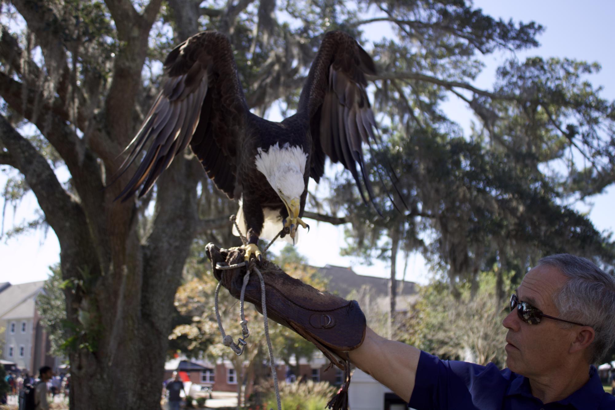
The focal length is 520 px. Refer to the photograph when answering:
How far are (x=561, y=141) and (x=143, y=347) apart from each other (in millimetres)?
8750

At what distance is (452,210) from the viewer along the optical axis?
26.7 feet

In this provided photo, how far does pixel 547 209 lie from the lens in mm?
8039

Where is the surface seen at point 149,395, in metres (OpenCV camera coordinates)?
(-1.96, 2.37, 6.49)

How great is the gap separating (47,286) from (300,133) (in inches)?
742

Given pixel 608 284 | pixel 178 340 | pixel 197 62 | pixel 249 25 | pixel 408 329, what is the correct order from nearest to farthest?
pixel 608 284 → pixel 197 62 → pixel 249 25 → pixel 408 329 → pixel 178 340

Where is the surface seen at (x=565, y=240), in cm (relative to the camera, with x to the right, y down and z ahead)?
(391, 53, 793)

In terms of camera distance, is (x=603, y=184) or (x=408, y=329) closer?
(x=603, y=184)

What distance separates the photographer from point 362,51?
3.70 m

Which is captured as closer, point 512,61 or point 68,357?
point 68,357

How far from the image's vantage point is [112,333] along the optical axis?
626cm

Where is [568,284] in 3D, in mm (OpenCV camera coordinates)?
(765, 232, 1533)

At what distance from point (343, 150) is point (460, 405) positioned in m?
1.96

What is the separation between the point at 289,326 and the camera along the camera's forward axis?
5.82 feet

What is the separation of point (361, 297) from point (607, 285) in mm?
15440

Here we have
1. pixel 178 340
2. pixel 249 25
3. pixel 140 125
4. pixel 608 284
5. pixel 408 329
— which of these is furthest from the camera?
pixel 178 340

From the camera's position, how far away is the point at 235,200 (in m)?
3.33

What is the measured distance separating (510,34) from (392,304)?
9.68 m

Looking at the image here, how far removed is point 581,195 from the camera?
10648mm

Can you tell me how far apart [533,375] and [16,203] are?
8.29 m

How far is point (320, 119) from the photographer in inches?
139

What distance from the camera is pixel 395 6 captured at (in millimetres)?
9188

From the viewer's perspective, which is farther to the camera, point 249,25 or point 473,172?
point 249,25
